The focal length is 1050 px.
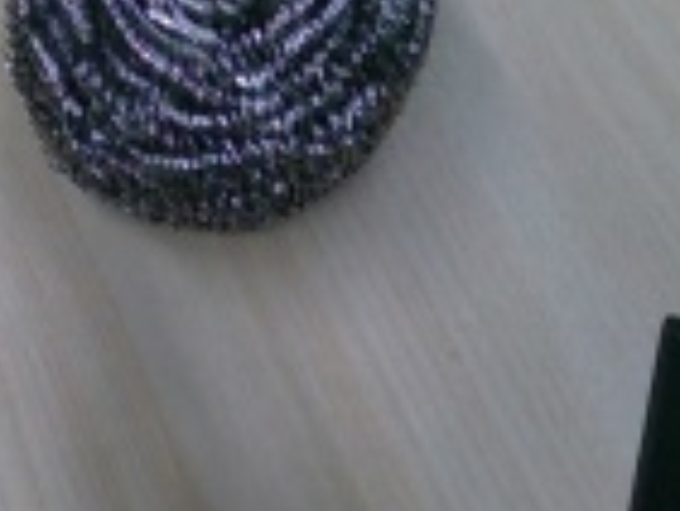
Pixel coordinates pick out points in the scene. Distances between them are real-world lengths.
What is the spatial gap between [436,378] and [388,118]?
4.3cm

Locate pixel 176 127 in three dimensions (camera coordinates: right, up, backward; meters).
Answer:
(-0.021, 0.016, -0.130)

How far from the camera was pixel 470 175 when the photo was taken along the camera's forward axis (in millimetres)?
170

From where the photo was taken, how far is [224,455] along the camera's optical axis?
0.15 m

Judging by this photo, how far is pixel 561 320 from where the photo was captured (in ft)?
0.55

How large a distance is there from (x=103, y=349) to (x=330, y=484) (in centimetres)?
3.9

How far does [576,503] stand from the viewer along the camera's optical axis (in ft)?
0.53

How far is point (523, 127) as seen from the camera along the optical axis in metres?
0.17

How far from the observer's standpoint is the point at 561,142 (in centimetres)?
17.3

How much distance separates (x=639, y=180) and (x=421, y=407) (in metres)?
0.05

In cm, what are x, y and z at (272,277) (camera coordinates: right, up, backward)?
(-1.1, -0.3, -16.2)

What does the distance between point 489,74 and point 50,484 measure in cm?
9.4

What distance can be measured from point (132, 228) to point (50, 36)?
0.04 metres

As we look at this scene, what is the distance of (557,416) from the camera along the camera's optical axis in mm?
163

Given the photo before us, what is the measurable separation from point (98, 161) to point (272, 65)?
26 millimetres

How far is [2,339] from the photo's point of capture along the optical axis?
6.08 inches

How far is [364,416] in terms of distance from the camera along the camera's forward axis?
159 millimetres

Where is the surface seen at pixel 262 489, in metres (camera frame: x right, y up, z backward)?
(-0.012, -0.035, -0.155)
